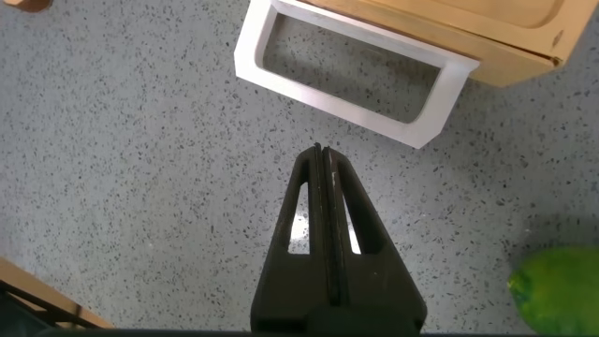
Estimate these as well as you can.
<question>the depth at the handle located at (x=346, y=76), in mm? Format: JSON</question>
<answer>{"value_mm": 232}</answer>
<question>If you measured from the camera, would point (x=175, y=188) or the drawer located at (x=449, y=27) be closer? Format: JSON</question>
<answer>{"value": "drawer located at (x=449, y=27)"}</answer>
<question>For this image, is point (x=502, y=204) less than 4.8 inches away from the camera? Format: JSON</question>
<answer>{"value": false}</answer>
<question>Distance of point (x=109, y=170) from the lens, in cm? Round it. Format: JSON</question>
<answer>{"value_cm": 30}</answer>
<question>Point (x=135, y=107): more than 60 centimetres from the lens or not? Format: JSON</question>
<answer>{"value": false}</answer>
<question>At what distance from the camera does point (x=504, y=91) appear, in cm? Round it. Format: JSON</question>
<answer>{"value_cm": 21}</answer>
